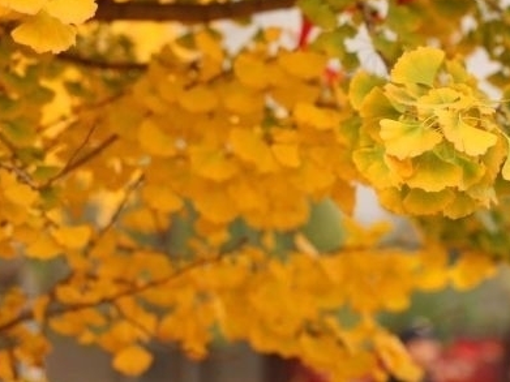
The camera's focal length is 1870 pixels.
Q: How far does the camera sit from the green leaf at [407, 138]?
A: about 1.60 m
Q: Depth estimate for the tree branch at [119, 293], please.
A: about 2.50 m
Q: Which of these is closer to the viewer: the ginkgo leaf at [45, 34] or the thick branch at [195, 11]?
A: the ginkgo leaf
Q: What is the Euclidean distance between the cluster of yellow leaves at [433, 140] and the ginkgo leaf at [45, 34]?
A: about 0.37 m
Q: How far off is the cluster of yellow leaves at [433, 140] from whoever took this picture?
A: about 1.60 m
Q: Tell me the distance between the thick branch at [195, 11] and the green leaf at [407, 138].
A: about 0.86 m
Q: hey which is further back, the surface at [231, 274] or the surface at [171, 162]
A: the surface at [231, 274]
